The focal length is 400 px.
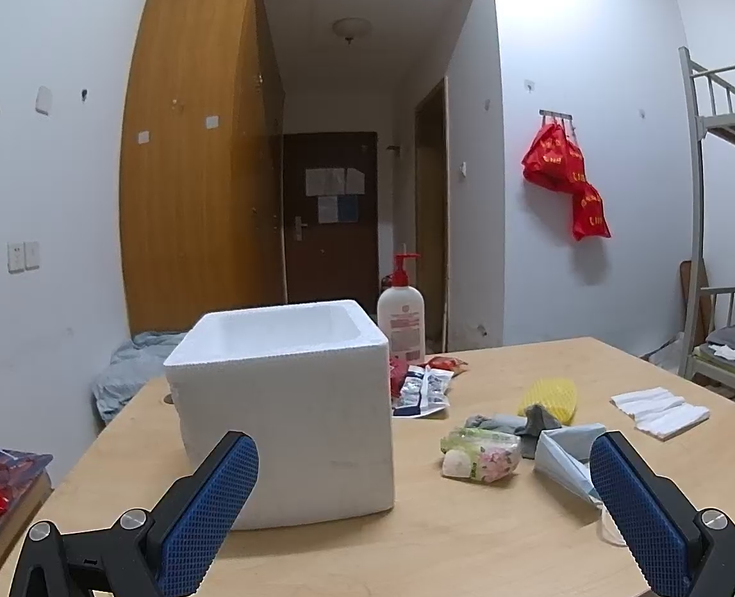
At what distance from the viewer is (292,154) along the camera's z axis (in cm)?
407.9

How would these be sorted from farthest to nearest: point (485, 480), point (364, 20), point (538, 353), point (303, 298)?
point (303, 298)
point (364, 20)
point (538, 353)
point (485, 480)

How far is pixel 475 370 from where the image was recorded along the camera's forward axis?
2.145 feet

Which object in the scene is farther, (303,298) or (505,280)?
(303,298)

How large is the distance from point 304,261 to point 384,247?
2.942 ft

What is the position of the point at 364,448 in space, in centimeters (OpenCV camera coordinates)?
(-0.4, 12.0, 30.3)

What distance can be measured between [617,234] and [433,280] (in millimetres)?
1586

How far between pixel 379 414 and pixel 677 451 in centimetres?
35.3

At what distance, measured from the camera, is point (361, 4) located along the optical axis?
7.084ft

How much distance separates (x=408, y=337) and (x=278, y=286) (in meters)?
3.066

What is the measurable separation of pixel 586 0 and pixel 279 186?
3.233m

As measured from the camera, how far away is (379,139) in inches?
163.76

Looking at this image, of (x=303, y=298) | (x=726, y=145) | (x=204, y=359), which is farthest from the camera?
(x=303, y=298)

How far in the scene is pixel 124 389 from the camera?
1277 millimetres

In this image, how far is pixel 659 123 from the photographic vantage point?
176.7 centimetres

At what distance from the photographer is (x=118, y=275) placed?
5.283 ft

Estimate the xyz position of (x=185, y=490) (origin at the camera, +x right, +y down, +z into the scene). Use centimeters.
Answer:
(-4.5, 4.4, 7.9)

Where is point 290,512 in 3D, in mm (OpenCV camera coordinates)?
(-71, 180, 298)

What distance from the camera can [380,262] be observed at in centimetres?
440.0

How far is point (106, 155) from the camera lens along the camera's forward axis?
1.430 m

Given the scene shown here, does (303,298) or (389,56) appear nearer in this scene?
(389,56)

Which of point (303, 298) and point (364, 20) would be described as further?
point (303, 298)

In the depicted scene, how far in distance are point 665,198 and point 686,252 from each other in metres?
0.413
